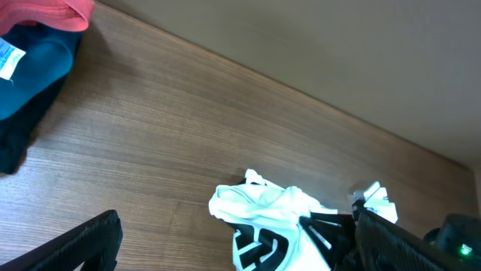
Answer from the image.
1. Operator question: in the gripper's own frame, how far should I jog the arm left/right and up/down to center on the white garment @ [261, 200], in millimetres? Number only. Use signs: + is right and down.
32, 189
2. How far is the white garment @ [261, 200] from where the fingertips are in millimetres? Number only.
301
